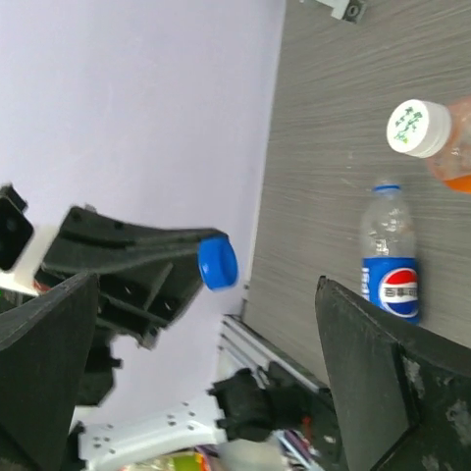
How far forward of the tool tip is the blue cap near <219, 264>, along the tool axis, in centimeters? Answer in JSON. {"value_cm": 5.4}
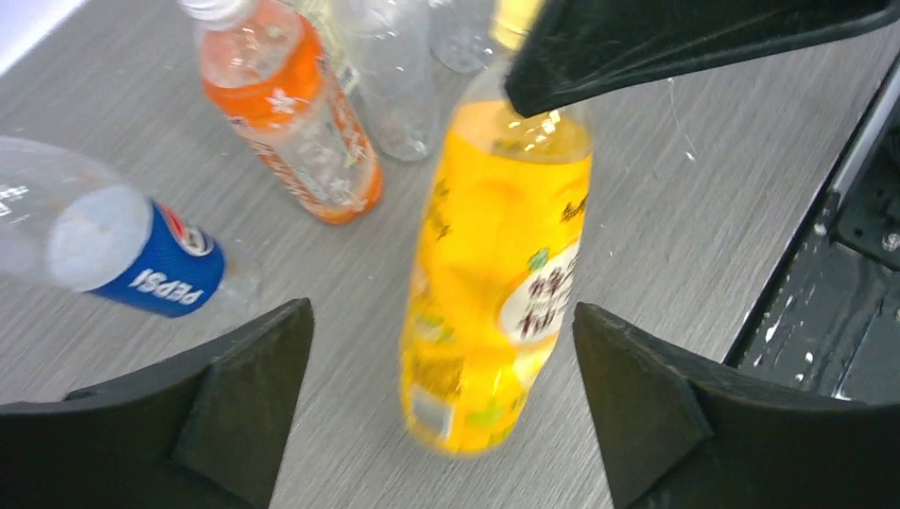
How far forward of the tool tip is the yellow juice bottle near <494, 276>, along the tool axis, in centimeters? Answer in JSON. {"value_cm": 1.9}
